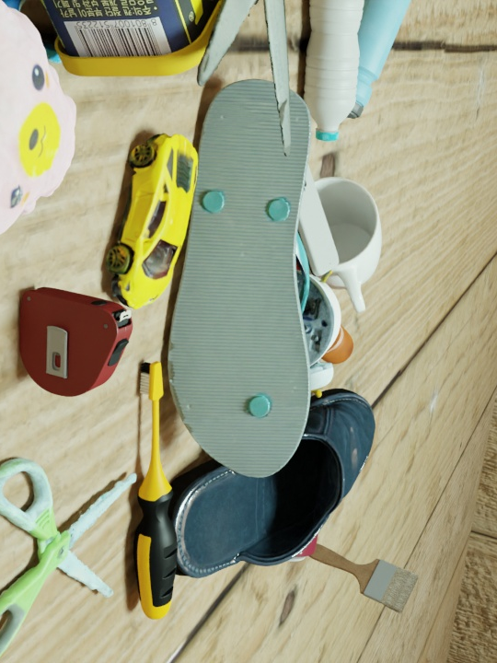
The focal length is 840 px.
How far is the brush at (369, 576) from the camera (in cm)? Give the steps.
Edges: (310, 545), (410, 595)
Physical size parallel to the image plane: about 12.3 cm
Size in the image = sqrt((410 - 310)^2 + (595 - 545)^2) = 112 px
Distance from the camera = focal length * physical size / size in the image = 840 * 12.3 / 112 = 92.2 cm
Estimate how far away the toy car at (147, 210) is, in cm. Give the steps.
Edges: (172, 134), (132, 309)
Physical size parallel to the image plane: about 10.7 cm
Size in the image = sqrt((172 - 132)^2 + (309 - 134)^2) = 180 px
Distance from the camera = focal length * physical size / size in the image = 840 * 10.7 / 180 = 49.9 cm
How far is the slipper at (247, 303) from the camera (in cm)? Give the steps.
Edges: (238, 82), (242, 476)
Physical size parallel to the image plane: about 27.3 cm
Size in the image = sqrt((242 - 238)^2 + (476 - 82)^2) = 394 px
Distance from the camera = focal length * physical size / size in the image = 840 * 27.3 / 394 = 58.2 cm
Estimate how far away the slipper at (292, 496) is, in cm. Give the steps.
Edges: (176, 552), (374, 436)
Physical size parallel to the image plane: about 18.9 cm
Size in the image = sqrt((374 - 176)^2 + (552 - 436)^2) = 229 px
Distance from the camera = focal length * physical size / size in the image = 840 * 18.9 / 229 = 69.3 cm
